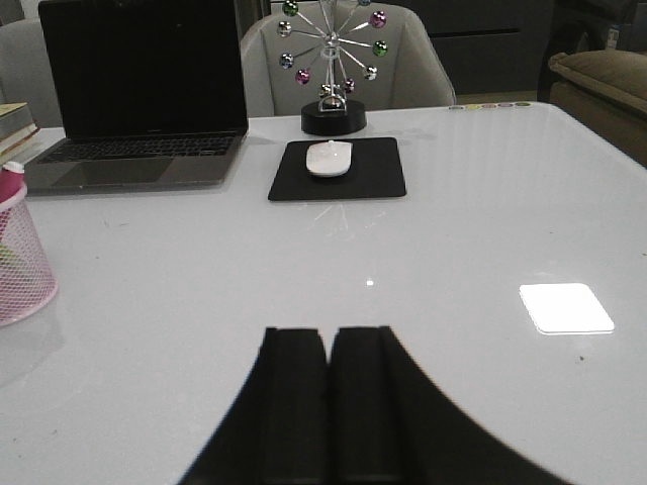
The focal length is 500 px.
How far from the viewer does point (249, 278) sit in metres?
0.45

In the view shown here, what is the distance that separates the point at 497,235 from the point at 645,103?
0.93 meters

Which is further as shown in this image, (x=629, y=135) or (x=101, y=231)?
(x=629, y=135)

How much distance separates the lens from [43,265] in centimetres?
43.2

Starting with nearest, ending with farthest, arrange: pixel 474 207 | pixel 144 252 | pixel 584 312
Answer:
pixel 584 312
pixel 144 252
pixel 474 207

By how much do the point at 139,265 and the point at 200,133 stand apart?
0.36 meters

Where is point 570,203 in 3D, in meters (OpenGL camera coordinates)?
(0.264, 0.029, -0.530)

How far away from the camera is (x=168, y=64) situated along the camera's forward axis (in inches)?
30.43

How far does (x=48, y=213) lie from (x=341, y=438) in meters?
0.60

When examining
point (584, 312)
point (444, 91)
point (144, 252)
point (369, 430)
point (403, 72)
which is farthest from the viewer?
point (403, 72)

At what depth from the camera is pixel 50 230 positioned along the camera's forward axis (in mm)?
552

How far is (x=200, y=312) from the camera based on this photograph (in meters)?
0.41

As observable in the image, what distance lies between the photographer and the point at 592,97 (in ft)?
4.49

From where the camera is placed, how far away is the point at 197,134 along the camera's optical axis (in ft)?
2.59

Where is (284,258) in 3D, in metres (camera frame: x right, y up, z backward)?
(-0.034, -0.026, -0.472)

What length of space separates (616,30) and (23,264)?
1.79m

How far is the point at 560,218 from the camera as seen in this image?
1.651 ft

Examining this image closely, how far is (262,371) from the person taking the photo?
9.7 centimetres

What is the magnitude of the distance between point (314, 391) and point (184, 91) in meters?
0.77

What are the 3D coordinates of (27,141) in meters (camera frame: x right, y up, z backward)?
(-0.473, 0.144, -0.812)

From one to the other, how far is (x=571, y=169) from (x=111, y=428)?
56.1cm

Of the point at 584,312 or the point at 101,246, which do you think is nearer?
the point at 584,312

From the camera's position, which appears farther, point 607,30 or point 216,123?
point 607,30
